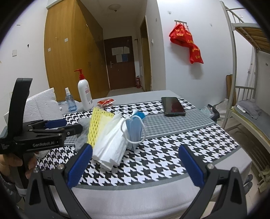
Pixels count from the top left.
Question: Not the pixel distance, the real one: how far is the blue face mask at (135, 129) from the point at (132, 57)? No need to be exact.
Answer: I'd say 3901 mm.

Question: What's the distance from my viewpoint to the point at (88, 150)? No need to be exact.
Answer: The camera is 99 mm from the point at (88, 150).

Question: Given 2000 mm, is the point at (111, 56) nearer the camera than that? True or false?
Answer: false

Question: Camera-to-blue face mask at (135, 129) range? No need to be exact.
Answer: Roughly 190 mm.

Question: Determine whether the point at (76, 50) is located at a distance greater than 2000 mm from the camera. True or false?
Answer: false

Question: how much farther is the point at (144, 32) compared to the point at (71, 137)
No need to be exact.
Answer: It's 1813 mm deeper.

